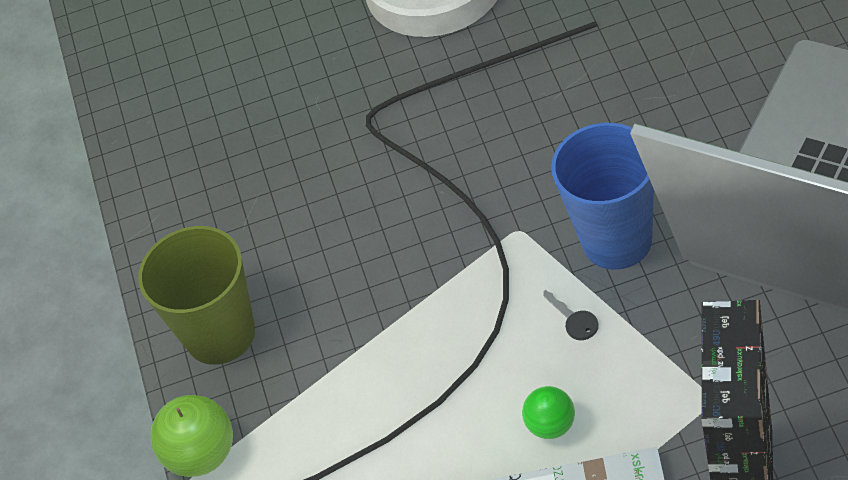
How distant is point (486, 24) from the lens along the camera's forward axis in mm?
1836

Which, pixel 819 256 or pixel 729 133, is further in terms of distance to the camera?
pixel 729 133

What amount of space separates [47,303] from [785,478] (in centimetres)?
153.3

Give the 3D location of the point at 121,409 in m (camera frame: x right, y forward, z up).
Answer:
(-0.394, 2.705, -0.221)

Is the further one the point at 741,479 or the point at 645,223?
the point at 645,223

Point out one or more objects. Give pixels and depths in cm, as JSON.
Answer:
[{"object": "cup", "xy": [604, 177], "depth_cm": 165.1}]

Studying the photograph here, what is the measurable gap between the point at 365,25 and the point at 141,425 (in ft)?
3.21

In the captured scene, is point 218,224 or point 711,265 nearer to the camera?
point 711,265

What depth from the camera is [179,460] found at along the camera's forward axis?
1571mm

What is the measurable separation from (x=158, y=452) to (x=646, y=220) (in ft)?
1.36

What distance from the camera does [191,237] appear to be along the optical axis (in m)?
1.64

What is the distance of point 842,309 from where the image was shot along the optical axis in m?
1.59

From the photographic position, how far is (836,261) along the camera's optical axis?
150.3 centimetres

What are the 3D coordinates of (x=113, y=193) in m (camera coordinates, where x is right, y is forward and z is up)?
(-0.269, 1.799, 0.040)

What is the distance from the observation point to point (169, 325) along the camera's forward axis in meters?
1.63

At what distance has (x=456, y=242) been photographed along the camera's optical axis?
1699mm

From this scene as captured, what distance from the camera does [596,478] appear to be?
152.9 centimetres

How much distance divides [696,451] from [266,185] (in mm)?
456
